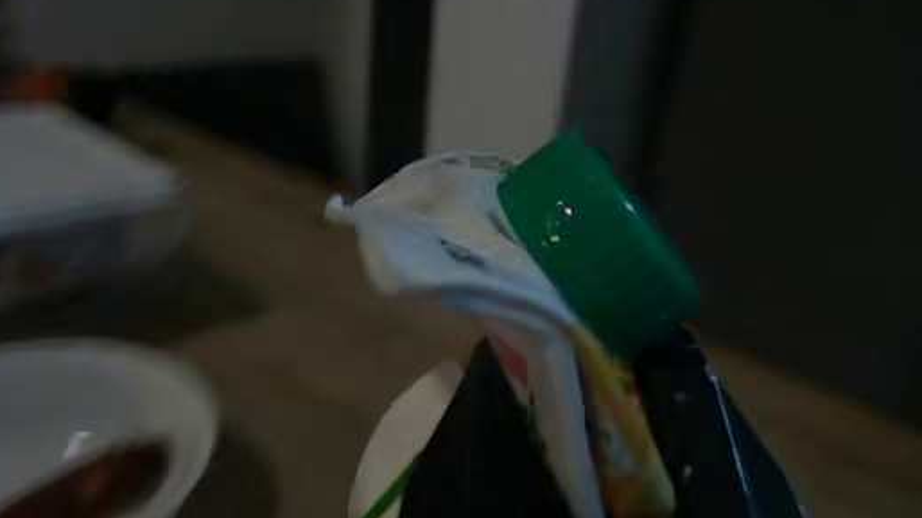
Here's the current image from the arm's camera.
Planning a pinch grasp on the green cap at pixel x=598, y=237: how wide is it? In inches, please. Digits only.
0.5
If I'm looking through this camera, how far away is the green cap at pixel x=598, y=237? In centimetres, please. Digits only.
7.6
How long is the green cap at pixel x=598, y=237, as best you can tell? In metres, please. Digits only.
0.025
